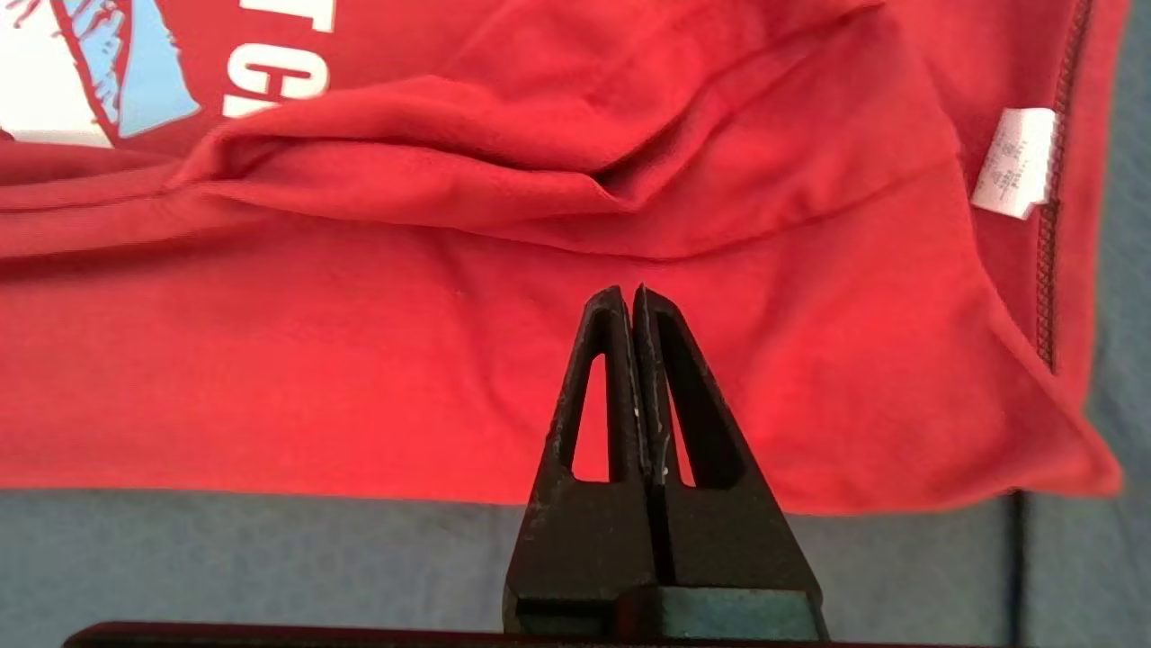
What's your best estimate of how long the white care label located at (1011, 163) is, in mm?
29 mm

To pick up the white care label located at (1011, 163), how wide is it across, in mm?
17 mm

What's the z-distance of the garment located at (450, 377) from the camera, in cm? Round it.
15 cm

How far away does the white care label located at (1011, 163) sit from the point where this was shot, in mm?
155 mm

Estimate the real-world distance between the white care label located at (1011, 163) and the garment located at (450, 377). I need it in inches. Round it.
6 in

